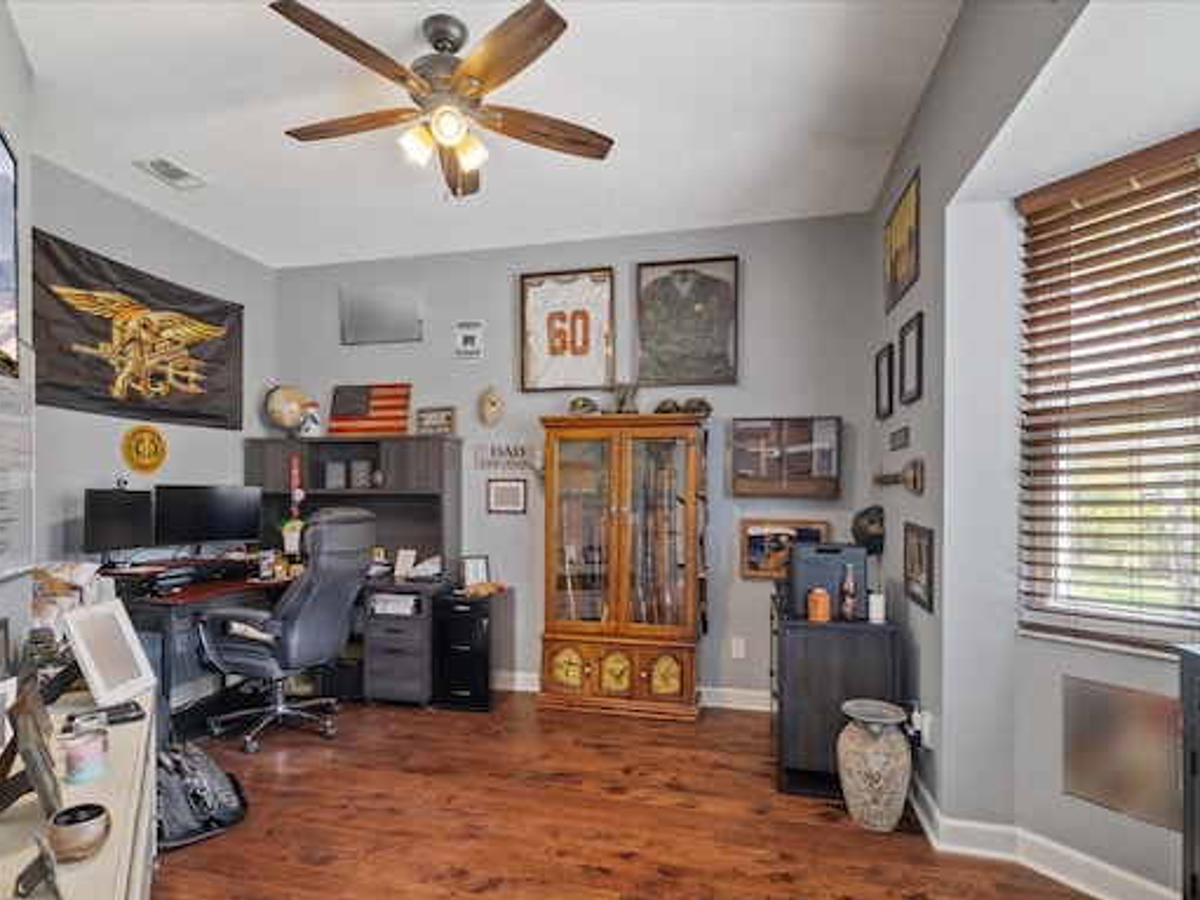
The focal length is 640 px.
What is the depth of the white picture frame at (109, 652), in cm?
186.0
